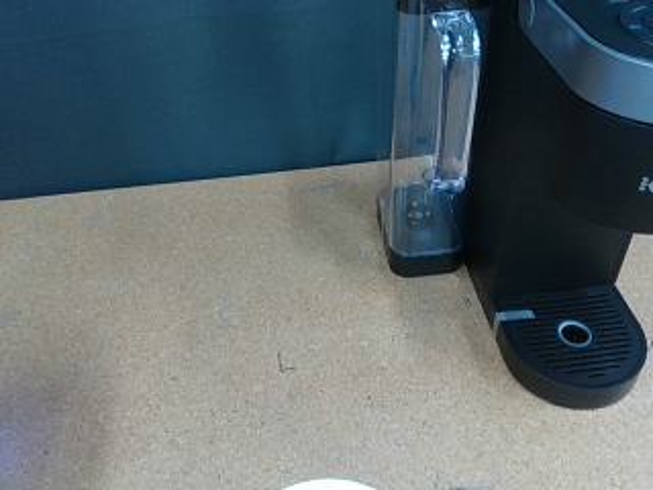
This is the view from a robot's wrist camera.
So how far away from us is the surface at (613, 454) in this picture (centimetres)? The camera is 49.3 cm from the surface at (613, 454).
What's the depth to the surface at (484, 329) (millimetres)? I'd estimate 589 mm.
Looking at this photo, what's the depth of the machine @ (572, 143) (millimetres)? That's 388 mm.
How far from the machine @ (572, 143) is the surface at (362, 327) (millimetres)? Straight line: 279 mm.
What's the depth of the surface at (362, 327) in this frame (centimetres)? About 59.6 cm.
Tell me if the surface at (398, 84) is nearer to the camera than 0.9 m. Yes.
